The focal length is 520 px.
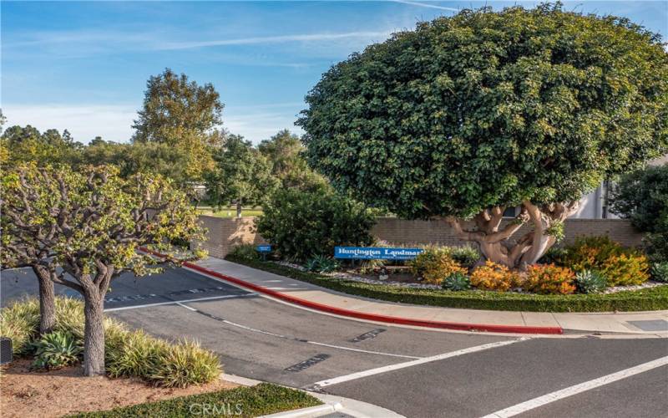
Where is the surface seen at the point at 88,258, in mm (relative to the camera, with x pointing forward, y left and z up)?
(8758, 4142, -840)

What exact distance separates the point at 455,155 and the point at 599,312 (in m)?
5.96

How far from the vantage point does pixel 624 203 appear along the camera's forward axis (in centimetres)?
2253

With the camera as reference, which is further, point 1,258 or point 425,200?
point 425,200

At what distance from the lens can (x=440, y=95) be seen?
48.8ft

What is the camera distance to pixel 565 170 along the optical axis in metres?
14.8

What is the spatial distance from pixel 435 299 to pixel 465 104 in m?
5.77

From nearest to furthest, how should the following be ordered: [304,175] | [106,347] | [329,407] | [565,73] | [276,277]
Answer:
[329,407]
[106,347]
[565,73]
[276,277]
[304,175]

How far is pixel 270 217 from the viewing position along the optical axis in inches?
917

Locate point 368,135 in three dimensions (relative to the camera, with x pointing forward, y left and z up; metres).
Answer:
(15.95, -1.07, 2.25)

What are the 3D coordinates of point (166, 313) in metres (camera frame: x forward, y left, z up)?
(14.92, 4.82, -2.99)

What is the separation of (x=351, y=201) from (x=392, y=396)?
1314 centimetres

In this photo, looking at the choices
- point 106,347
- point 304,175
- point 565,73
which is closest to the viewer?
point 106,347

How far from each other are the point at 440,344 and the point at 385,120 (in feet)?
22.8

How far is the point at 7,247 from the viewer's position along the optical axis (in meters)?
8.56

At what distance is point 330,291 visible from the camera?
57.9 feet

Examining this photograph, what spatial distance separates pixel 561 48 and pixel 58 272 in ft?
67.7

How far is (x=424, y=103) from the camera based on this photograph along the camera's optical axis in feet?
49.1

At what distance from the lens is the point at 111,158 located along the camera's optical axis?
37.0m

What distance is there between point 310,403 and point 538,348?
239 inches

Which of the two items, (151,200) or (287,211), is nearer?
(151,200)

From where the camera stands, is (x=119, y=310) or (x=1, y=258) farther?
(x=119, y=310)

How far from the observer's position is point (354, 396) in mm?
8734
